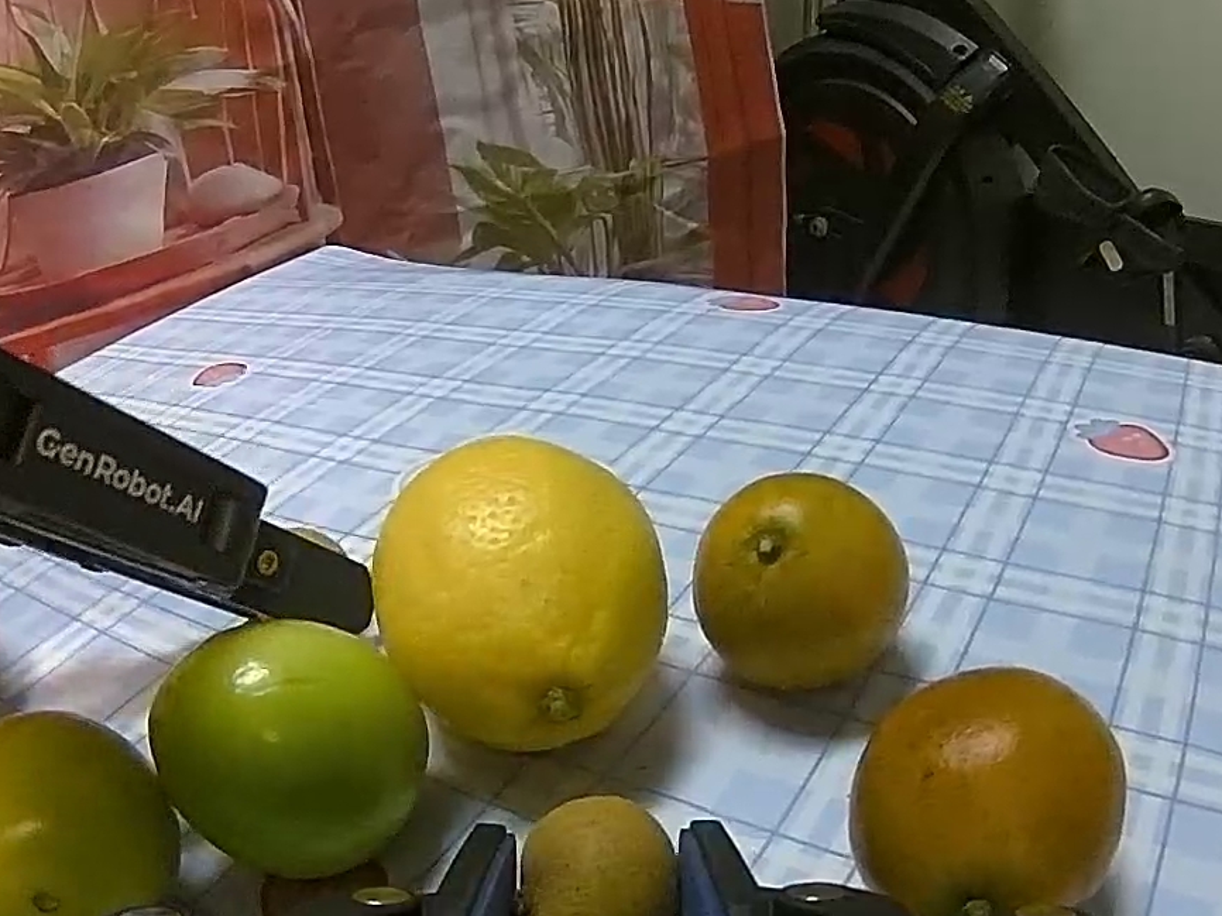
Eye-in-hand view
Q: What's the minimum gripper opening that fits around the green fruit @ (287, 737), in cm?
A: 4.6 cm.
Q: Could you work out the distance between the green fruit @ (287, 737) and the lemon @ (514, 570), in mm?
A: 47 mm.
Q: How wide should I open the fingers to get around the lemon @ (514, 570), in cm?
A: 5.2 cm.
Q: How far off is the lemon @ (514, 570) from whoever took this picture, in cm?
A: 17.8 cm.
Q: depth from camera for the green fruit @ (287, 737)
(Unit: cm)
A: 16.1 cm.
